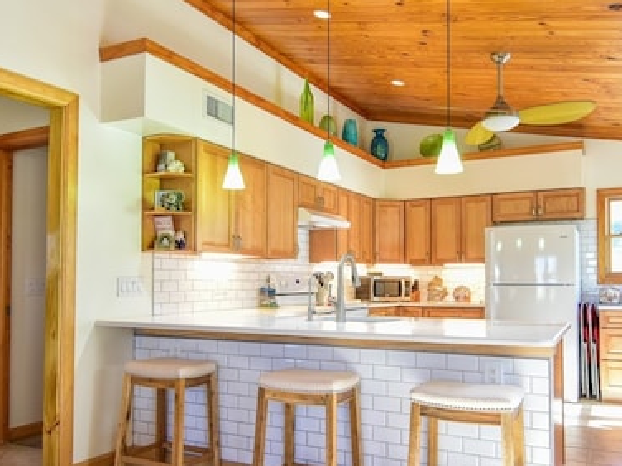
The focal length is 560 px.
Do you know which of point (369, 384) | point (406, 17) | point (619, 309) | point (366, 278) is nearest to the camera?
point (369, 384)

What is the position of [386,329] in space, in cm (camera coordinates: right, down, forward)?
(38, 49, 278)

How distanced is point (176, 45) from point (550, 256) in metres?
3.80

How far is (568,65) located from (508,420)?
2.90 meters

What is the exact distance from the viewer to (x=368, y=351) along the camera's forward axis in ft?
9.26

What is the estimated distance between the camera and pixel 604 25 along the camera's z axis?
3309 mm

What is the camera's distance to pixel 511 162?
5958mm

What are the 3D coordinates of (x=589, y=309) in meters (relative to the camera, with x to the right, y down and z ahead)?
(2.70, 0.75, 5.28)

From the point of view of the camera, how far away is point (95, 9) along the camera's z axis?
3530 millimetres

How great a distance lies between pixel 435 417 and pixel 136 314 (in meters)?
2.13

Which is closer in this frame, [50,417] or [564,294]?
[50,417]

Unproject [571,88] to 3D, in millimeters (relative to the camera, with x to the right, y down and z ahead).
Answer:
(2099, -1156, 4532)

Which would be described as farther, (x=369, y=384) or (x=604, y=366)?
(x=604, y=366)

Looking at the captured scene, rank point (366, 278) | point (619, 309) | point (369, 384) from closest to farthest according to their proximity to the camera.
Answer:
point (369, 384)
point (619, 309)
point (366, 278)

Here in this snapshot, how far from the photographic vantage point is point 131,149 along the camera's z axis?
3.68 meters

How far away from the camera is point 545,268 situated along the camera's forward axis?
533 cm

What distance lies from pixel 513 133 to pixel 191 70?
402cm

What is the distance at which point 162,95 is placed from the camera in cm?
344

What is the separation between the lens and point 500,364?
2500mm

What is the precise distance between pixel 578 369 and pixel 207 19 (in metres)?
4.52

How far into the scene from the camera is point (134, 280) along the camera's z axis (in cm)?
364

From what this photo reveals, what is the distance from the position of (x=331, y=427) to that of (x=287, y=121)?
9.34 feet

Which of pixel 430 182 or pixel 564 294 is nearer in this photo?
pixel 564 294
